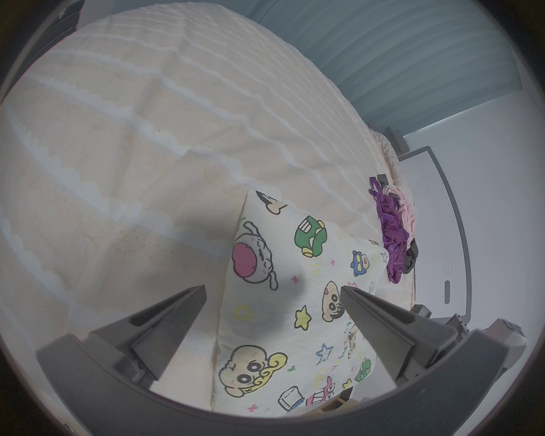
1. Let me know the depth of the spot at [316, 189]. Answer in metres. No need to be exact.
0.22 metres
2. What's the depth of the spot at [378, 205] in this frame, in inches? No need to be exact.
17 inches
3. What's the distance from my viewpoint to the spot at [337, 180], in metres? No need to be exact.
0.28 metres
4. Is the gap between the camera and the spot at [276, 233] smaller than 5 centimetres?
no
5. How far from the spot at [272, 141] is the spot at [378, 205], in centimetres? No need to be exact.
43 centimetres
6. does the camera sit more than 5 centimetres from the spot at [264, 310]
yes
